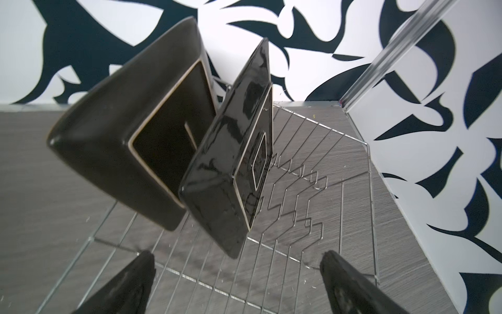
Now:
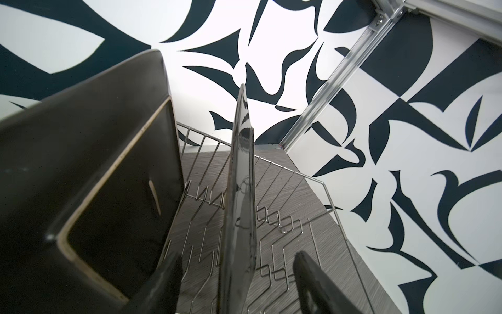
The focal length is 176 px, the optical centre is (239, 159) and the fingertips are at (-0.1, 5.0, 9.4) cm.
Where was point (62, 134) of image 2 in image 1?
[129, 90]
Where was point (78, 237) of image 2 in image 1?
[140, 148]
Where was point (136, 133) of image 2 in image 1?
[171, 89]
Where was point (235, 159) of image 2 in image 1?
[228, 101]
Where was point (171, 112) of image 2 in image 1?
[203, 73]
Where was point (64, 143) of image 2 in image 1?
[131, 95]
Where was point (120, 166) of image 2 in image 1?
[161, 110]
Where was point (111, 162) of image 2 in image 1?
[156, 107]
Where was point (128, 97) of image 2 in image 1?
[169, 61]
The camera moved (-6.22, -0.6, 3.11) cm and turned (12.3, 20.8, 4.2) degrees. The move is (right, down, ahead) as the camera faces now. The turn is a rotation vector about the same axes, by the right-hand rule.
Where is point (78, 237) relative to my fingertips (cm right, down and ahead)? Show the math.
Match in image 1: (140, 148)
Lens distortion: small
Without the rotation = (140, 148) rotated by (-12.3, -20.8, -4.2) degrees = (26, 203)
Parallax in x = 26 − 78 = -52 px
Pixels from centre = 26 − 239 = -213 px
Depth = (focal length × move right − pixels from centre × move ahead) / parallax = (176 × (-6.22) − (-213) × 3.11) / (-52) = (-1094.72 − (-662.43)) / (-52) = -432.29 / (-52) = 8.3 cm
Right of the camera ≈ -7.6 cm
Down from the camera ≈ 3.4 cm
Offset = (right, down, depth) − fingertips = (-7.6, 3.4, 8.3) − (-0.1, 5.0, 9.4) = (-7.5, -1.6, -1.1) cm
Between the fingers? no
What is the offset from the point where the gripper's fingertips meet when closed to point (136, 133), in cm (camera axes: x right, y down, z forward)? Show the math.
Match in image 1: (171, 89)
Lens distortion: small
Without the rotation = (171, 89) rotated by (-12.3, -20.8, -4.2) degrees = (84, 127)
Parallax in x = 84 − 136 = -52 px
Pixels from centre = 84 − 239 = -155 px
Depth = (focal length × move right − pixels from centre × move ahead) / parallax = (176 × (-6.22) − (-155) × 3.11) / (-52) = (-1094.72 − (-482.05)) / (-52) = -612.67 / (-52) = 11.8 cm
Right of the camera = (x − centre x) × depth / focal length = (136 − 239) × 11.8 / 176 = -6.9 cm
Down from the camera = (y − centre y) × depth / focal length = (133 − 159) × 11.8 / 176 = -1.7 cm
Offset = (right, down, depth) − fingertips = (-6.9, -1.7, 11.8) − (-0.1, 5.0, 9.4) = (-6.8, -6.7, 2.4) cm
Between the fingers? no
